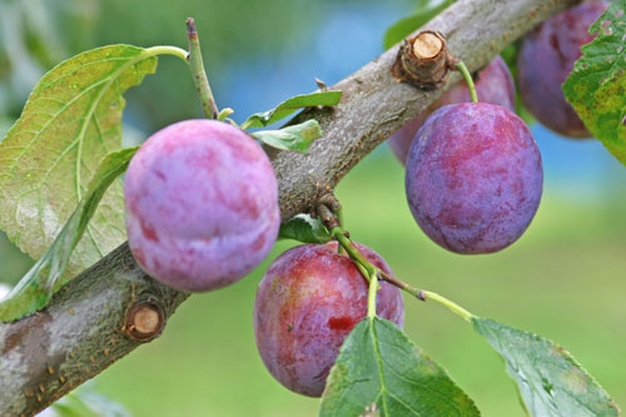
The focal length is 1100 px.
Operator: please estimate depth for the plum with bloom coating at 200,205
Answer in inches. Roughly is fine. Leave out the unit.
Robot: 11
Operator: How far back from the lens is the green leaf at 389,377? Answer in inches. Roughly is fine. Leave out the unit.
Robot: 12
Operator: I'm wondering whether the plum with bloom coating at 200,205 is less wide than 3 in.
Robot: yes
